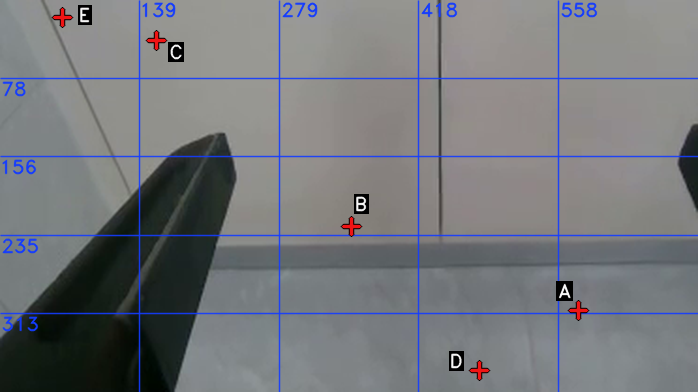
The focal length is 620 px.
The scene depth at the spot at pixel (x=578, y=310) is 33.9 inches.
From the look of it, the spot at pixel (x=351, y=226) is 32.8 inches from the camera.
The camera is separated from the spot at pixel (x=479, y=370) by 32.1 inches.
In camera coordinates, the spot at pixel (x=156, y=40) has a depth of 25.6 inches.
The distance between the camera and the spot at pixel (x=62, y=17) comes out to 25.1 inches.
